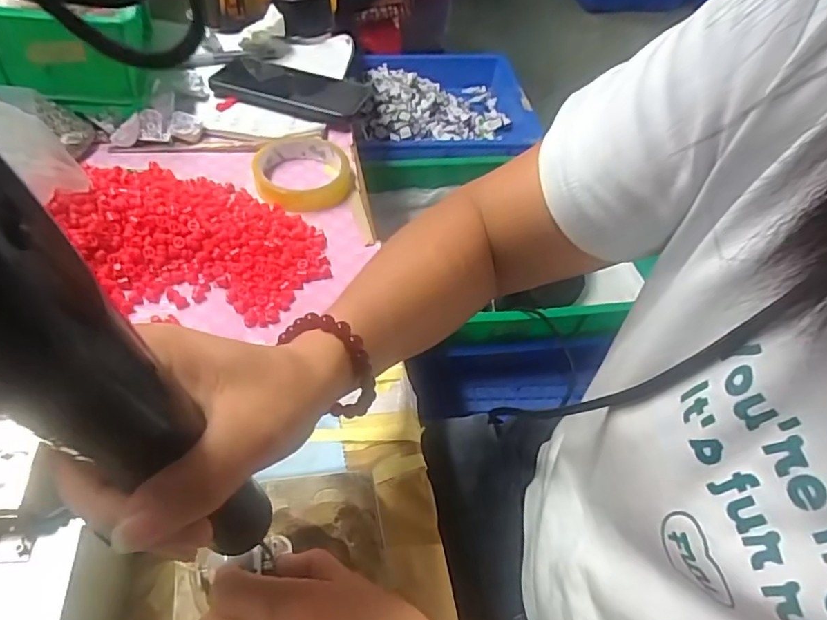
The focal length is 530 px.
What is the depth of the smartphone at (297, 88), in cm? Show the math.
Opposite edges: (212, 75), (363, 108)
Actual size across the line of sight ≈ 16.9 cm
Size in the image = √((363 − 212)² + (108 − 75)²) = 155 px
Distance from the camera = focal length × actual size / size in the image = 530 × 16.9 / 155 = 57.8 cm
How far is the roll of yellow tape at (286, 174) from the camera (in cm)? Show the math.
Opposite edges: (252, 173), (354, 173)
Actual size across the line of sight ≈ 9.6 cm
Size in the image = 354 − 252 = 102 px
Distance from the camera = focal length × actual size / size in the image = 530 × 9.6 / 102 = 49.9 cm
